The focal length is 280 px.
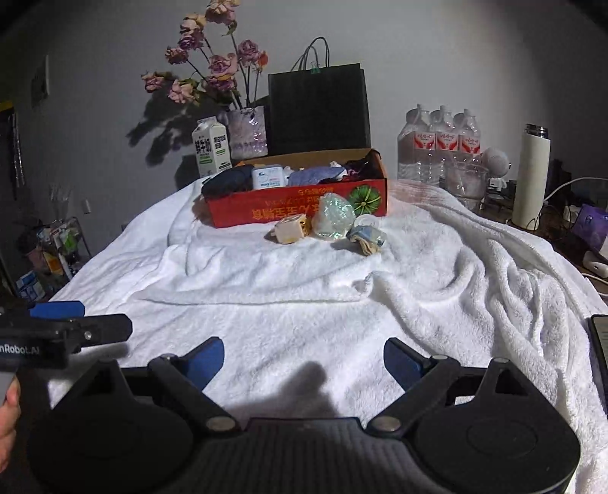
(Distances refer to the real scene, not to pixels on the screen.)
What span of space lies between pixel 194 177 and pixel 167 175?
150mm

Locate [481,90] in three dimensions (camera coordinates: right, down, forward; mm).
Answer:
(460, -477, 516)

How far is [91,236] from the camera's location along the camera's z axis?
141.8cm

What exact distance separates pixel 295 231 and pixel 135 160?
1029 millimetres

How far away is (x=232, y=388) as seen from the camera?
21.0 cm

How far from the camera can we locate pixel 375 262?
323mm

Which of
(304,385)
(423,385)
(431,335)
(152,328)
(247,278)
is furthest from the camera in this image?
(247,278)

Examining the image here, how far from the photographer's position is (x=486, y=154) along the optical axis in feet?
1.877

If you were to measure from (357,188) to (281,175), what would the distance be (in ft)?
0.521

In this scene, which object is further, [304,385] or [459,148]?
[459,148]

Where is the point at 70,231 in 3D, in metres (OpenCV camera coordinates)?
(-1.434, -0.253, 1.263)

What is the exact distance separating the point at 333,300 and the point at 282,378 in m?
0.104

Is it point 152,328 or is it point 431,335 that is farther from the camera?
point 152,328

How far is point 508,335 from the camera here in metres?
0.203

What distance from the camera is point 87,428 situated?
4.2 cm

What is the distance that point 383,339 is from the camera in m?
0.239

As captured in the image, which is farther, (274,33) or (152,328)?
(274,33)

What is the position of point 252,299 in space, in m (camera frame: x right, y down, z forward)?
(-0.057, 0.028, 0.300)

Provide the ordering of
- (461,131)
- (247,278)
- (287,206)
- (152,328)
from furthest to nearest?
(461,131) > (287,206) > (247,278) > (152,328)

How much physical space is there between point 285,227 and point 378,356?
0.833ft

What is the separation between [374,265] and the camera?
0.317m

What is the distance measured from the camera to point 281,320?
0.274m

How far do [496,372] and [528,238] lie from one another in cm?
30.7
